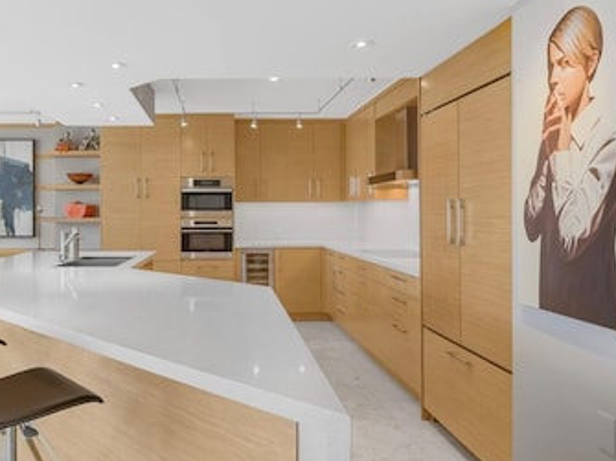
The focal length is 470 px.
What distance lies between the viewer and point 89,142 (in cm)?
572

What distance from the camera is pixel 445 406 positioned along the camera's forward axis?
10.1 ft

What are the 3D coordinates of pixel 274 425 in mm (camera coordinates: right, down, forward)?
(-98, 490, 1217)

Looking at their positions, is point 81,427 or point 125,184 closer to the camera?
point 81,427

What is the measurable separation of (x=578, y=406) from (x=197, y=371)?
1490mm

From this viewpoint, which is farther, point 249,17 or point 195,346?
point 249,17

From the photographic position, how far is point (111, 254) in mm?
4092

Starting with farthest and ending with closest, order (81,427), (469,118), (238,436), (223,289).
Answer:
(469,118) > (223,289) > (81,427) > (238,436)

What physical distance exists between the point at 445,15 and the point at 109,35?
1630 mm

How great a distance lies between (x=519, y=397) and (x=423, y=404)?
1143 mm

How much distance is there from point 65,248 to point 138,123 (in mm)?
1971

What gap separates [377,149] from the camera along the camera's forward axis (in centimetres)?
490

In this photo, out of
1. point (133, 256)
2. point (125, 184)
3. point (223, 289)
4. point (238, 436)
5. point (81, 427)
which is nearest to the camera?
point (238, 436)

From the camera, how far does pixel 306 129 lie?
5971 mm

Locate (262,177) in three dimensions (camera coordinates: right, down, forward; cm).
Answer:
(-64, -68, 592)

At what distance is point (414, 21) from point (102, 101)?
2619 millimetres

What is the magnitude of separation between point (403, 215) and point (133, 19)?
362 cm

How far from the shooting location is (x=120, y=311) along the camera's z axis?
172cm

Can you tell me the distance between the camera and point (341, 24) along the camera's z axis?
2.30 m

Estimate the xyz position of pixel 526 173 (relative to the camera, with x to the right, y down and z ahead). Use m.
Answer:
(0.86, -0.24, 2.15)

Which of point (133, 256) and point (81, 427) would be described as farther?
point (133, 256)

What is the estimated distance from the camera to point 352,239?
6.36m

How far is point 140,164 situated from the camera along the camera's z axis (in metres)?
5.20
